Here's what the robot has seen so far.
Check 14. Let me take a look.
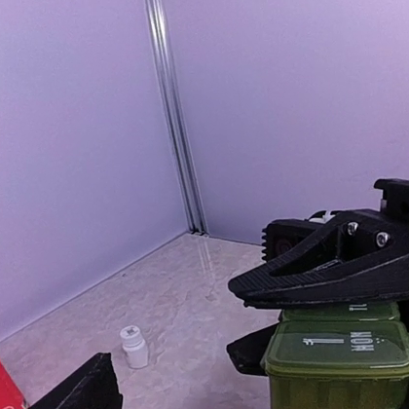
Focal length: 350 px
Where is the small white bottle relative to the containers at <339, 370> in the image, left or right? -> left
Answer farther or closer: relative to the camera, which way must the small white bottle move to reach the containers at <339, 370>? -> closer
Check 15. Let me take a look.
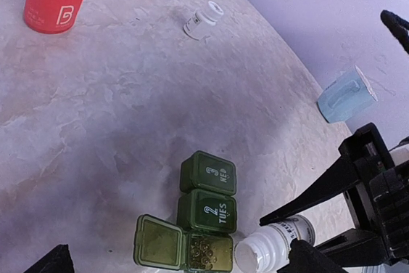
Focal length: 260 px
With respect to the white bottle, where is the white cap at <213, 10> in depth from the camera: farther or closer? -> farther
